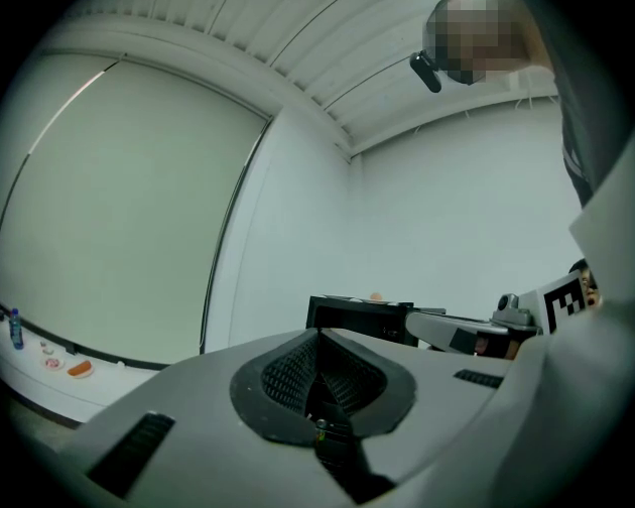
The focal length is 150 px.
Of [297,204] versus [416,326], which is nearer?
[416,326]

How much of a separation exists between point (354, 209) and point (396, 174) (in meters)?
0.546

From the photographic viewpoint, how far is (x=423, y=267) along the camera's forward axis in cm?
98.5

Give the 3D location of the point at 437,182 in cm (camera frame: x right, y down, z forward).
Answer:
(99.7, -59.1, 100.0)

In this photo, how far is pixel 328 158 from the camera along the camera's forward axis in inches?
56.73

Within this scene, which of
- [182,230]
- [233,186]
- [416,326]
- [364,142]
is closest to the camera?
[416,326]

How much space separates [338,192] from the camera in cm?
148.0

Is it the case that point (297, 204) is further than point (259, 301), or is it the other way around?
point (297, 204)

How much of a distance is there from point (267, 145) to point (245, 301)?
42.47 inches

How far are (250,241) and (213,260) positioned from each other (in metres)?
0.271

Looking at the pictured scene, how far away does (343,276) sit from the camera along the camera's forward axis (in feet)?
4.525

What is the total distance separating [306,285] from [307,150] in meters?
1.200

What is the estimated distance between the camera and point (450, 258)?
0.864 metres

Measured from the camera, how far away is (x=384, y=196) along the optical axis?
4.419 feet

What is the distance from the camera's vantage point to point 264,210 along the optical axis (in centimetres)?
92.0

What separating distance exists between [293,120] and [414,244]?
1.553m

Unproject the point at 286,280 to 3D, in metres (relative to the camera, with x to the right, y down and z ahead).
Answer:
(-0.201, 0.175, 0.978)

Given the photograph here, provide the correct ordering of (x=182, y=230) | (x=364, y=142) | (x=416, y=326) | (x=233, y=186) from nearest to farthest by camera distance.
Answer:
(x=416, y=326) < (x=182, y=230) < (x=233, y=186) < (x=364, y=142)

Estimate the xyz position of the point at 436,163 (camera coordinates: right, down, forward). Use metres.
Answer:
(1.047, -0.795, 1.016)

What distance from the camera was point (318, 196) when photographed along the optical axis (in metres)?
1.269

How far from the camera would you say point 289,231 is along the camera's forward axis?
1.038m

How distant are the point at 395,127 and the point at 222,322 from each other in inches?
85.98
